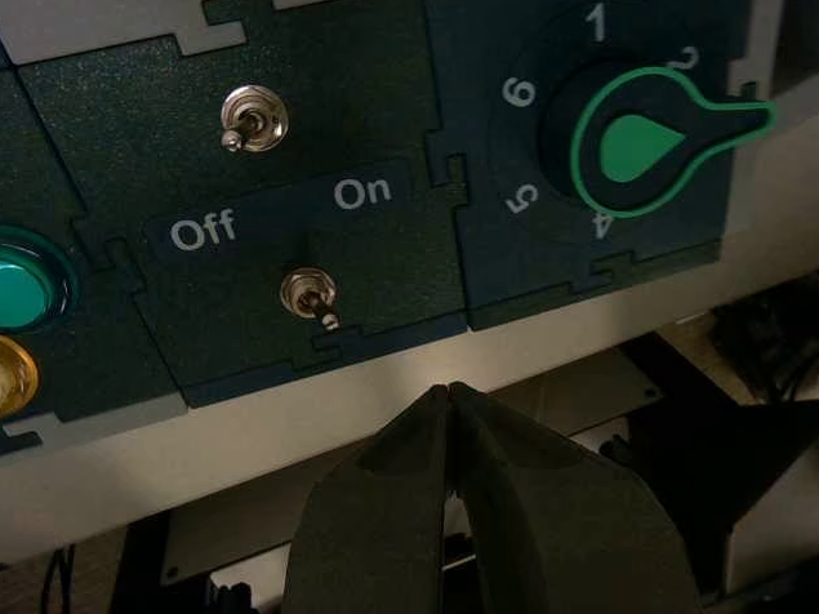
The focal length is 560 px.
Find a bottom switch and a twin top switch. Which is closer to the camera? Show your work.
Bottom switch: pixel (311, 298), depth: about 17.1 cm
Twin top switch: pixel (252, 119), depth: about 14.7 cm
Comparison: 14.7 < 17.1
Answer: twin top switch
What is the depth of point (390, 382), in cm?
30.7
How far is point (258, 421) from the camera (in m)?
0.30
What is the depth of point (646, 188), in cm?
16.2
